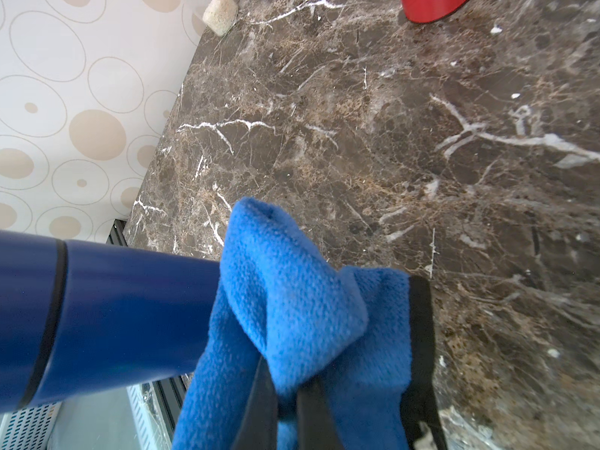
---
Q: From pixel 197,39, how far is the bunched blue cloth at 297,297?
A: 73.5 cm.
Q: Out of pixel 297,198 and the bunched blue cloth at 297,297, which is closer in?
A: The bunched blue cloth at 297,297.
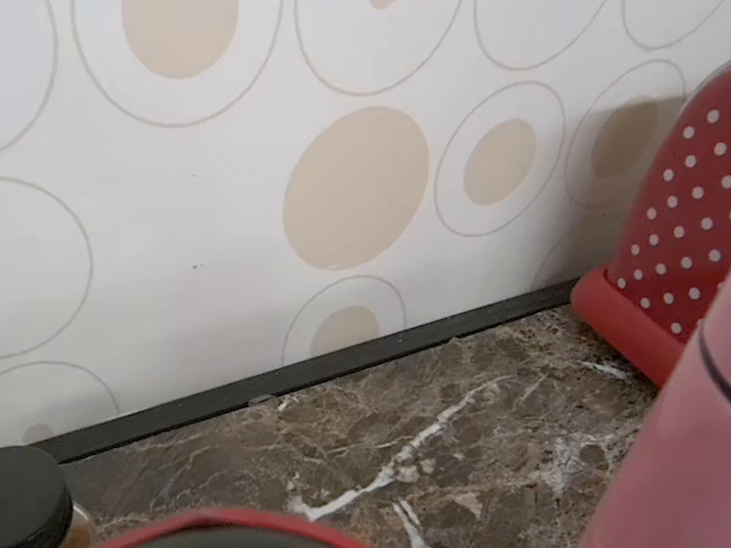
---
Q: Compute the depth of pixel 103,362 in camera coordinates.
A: 35.9 cm.
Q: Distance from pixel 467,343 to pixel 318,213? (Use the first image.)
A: 15.5 cm.
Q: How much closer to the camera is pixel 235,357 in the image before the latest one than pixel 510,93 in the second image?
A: 34.0 cm.
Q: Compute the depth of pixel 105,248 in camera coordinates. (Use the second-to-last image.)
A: 11.8 cm.
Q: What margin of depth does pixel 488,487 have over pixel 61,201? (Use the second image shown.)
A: 6.0 cm.
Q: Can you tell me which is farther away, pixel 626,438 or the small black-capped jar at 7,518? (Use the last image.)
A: Pixel 626,438.
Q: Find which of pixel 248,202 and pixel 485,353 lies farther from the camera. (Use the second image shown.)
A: Pixel 485,353.
